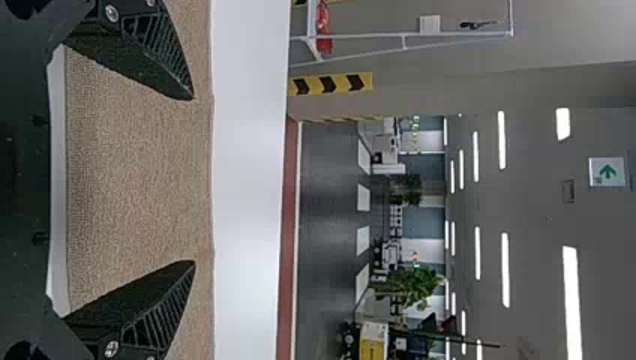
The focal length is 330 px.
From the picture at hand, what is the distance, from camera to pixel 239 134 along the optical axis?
46.5 centimetres

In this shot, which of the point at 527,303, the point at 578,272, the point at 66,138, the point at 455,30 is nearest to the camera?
the point at 66,138

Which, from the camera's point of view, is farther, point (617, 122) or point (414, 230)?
point (414, 230)

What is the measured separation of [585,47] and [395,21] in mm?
1087

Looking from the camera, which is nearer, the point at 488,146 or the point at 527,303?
the point at 527,303

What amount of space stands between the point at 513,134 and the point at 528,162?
894 millimetres

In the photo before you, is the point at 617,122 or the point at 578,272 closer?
the point at 617,122

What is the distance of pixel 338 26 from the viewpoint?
2.223 m

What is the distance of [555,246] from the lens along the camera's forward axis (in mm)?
3776

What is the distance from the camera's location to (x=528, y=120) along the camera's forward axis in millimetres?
4615

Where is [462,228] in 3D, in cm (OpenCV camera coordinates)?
(400.5, 143.5, 929.6)

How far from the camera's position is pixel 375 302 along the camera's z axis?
26.604ft

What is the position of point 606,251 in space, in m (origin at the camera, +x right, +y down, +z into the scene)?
(2.474, 0.633, 2.814)

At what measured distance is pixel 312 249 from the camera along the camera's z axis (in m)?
3.765

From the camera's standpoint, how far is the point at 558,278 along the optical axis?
3.723 m

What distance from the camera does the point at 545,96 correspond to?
2259 millimetres

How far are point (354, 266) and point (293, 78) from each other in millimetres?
4767

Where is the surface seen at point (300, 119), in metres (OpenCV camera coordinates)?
(-0.199, -0.535, 2.934)

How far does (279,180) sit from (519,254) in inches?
218.29

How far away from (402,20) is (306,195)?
2.023m

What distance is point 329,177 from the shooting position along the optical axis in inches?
176.49

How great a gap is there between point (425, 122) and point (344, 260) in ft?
21.748

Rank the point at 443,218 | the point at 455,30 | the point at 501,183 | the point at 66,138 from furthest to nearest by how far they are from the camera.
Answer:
1. the point at 443,218
2. the point at 501,183
3. the point at 455,30
4. the point at 66,138
